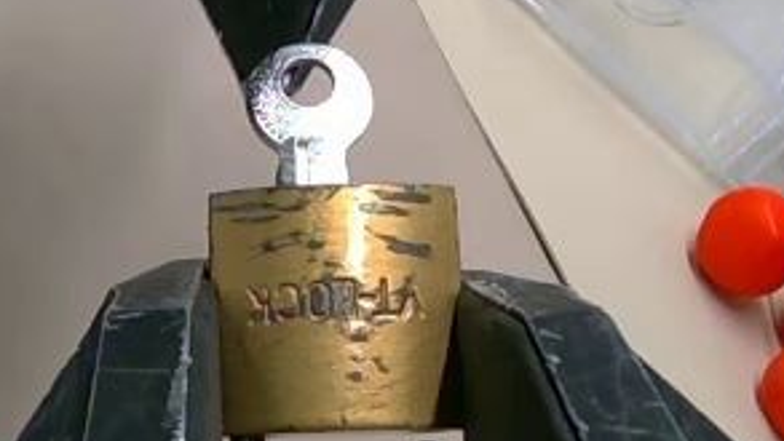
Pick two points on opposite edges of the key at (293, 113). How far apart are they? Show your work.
Actual size: about 1.3 cm
Edge pixels: (252, 113), (370, 113)
Apparent size = 370 - 252 = 118 px
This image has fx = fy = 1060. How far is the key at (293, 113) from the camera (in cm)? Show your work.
Distance = focal length * actual size / apparent size = 1060 * 1.3 / 118 = 11.7 cm
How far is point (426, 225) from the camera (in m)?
0.104
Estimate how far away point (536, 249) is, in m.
0.363
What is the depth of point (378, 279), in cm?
10.0
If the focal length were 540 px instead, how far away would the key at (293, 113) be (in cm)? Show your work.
Distance = focal length * actual size / apparent size = 540 * 1.3 / 118 = 5.9 cm
